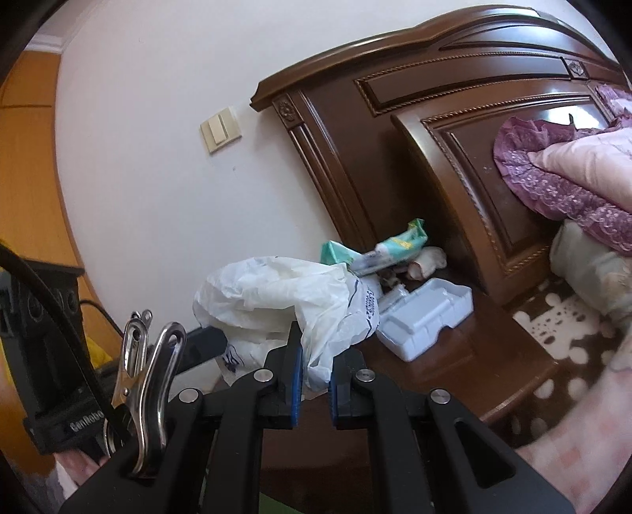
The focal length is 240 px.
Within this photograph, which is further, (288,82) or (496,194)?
(288,82)

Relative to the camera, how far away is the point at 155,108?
44.3cm

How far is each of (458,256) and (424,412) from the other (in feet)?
1.11

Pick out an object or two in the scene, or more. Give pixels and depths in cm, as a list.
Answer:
- foam tray [427, 316]: 24.3 cm
- nightstand [454, 356]: 20.5 cm

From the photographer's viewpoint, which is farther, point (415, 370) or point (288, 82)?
point (288, 82)

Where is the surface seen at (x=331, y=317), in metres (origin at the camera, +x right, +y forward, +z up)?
(0.006, 0.096, -0.022)

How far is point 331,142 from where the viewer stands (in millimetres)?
424

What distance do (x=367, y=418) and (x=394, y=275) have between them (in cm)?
37.4

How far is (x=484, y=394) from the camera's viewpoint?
0.15 m

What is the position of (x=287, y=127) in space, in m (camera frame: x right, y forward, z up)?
(-0.055, 0.404, 0.256)

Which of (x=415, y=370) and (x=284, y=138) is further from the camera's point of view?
(x=284, y=138)

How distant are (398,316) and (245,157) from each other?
440mm

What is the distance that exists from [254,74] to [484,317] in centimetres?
62.7

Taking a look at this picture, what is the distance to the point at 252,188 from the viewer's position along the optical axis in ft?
1.63

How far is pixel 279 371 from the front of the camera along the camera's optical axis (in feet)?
0.26

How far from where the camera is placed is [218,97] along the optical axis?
1.427ft

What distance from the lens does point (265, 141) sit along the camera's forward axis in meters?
0.46

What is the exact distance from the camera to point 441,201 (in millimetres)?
322
